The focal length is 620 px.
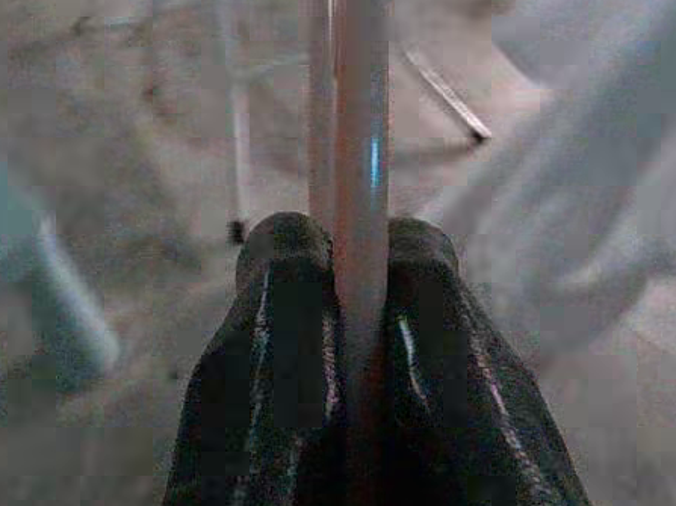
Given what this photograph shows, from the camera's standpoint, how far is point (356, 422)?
0.067 metres

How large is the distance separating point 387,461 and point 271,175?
917 millimetres

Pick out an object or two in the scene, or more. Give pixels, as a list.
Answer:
- hanger [362, 91]

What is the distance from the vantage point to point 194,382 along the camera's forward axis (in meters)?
0.062

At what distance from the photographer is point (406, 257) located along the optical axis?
7.4 centimetres

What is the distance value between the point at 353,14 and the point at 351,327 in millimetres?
37

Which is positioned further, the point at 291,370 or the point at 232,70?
the point at 232,70

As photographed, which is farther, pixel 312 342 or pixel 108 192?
pixel 108 192

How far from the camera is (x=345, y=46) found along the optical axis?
7.3 centimetres

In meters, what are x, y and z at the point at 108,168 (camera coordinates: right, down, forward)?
(-0.354, -0.130, 0.918)

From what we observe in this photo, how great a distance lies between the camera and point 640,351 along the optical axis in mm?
904

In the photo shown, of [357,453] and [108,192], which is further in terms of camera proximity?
[108,192]

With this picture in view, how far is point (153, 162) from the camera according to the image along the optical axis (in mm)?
940

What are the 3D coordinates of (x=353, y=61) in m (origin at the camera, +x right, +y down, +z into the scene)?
(0.002, -0.023, 0.072)

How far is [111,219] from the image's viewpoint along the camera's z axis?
0.869 meters

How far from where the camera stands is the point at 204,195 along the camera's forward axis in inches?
36.20
